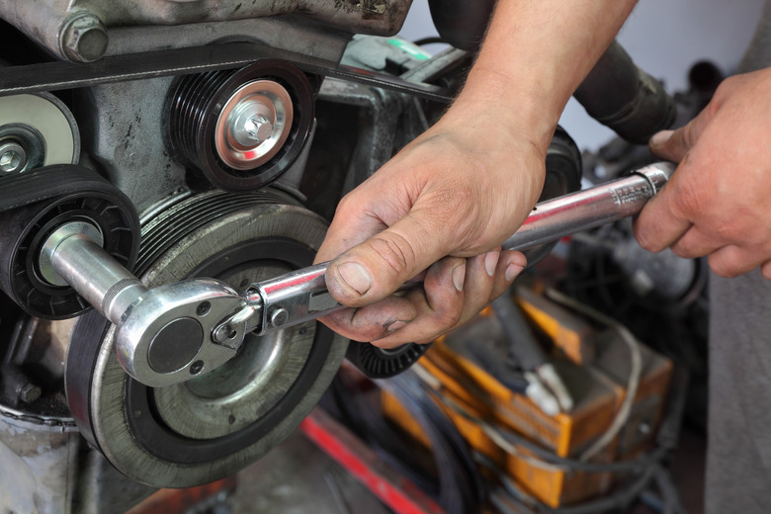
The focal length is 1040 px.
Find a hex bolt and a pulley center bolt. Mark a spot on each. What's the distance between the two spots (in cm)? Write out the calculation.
Hex bolt: at (83, 38), depth ≈ 43.1 cm
Pulley center bolt: at (251, 124), depth ≈ 49.6 cm
Difference in the image plane ≈ 6.7 cm
Depth difference = 49.6 - 43.1 = 6.5 cm
Straight-line distance = √(difference in the image plane² + depth difference²) = √(6.7² + 6.5²) = 9.3 cm
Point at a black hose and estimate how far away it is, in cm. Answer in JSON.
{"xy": [626, 97], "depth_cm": 64.8}
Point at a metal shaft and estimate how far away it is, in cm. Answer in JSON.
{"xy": [532, 233], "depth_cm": 55.3}
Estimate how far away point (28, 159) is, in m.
0.466
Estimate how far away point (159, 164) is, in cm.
51.3
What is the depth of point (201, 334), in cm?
43.9
